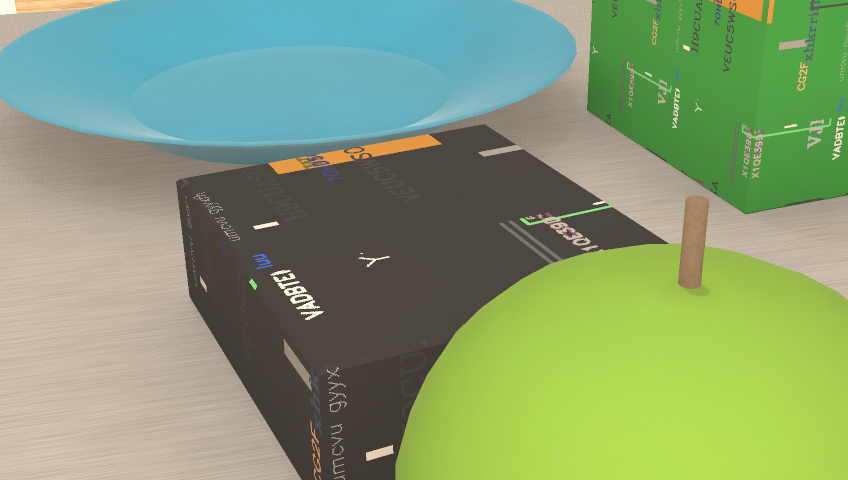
Need depth of the plate near column 280, row 71 from the camera. Roughly is fine.
roughly 0.40 m
Okay, the point at column 675, row 359 versus the point at column 398, row 411: which one's closer to the camera?
the point at column 675, row 359
I want to know how far the point at column 90, row 0 is from the camera. Roughly is fine.
roughly 1.76 m
Determine whether the point at column 311, row 272 is positioned at a distance of less than 0.097 m from the camera.
no
